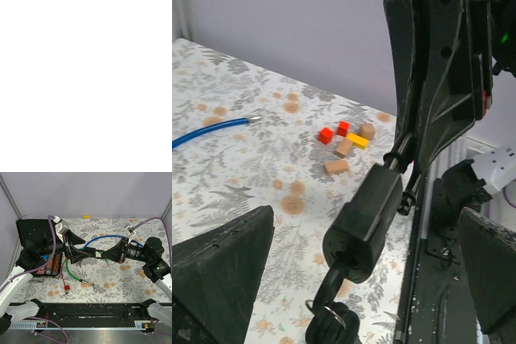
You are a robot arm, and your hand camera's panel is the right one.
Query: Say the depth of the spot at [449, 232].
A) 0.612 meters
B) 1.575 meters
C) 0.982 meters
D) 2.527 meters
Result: A
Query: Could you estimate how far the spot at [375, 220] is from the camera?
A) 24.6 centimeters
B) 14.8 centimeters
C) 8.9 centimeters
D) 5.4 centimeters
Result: B
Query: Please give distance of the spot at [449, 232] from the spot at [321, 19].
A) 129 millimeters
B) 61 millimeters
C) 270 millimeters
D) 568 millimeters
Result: D
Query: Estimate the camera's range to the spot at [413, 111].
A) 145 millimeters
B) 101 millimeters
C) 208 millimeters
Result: C
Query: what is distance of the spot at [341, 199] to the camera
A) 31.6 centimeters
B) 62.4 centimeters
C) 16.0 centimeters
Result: B
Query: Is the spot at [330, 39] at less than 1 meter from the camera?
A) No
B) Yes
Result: B
